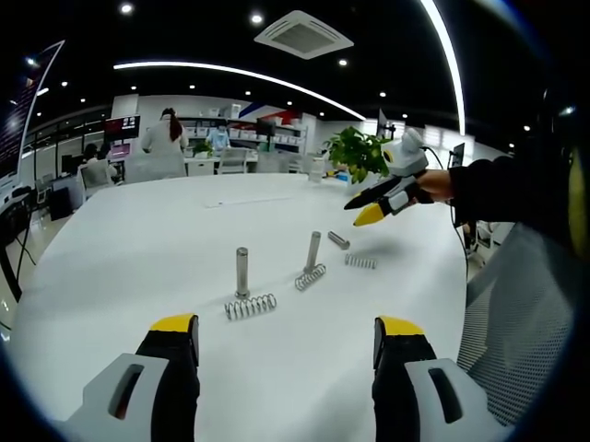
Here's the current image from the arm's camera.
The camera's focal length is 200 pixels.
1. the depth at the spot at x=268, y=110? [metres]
Roughly 5.746 m from the viewpoint.
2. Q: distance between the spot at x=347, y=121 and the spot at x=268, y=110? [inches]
Best guess: 109.3 in.
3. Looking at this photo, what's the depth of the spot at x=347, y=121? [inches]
The depth is 235.9 in.
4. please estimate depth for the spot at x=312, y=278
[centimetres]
I'd say 24.3 cm.
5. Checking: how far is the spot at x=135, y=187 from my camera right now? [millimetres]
It's 662 mm away.
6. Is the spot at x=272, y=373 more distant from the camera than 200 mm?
No.
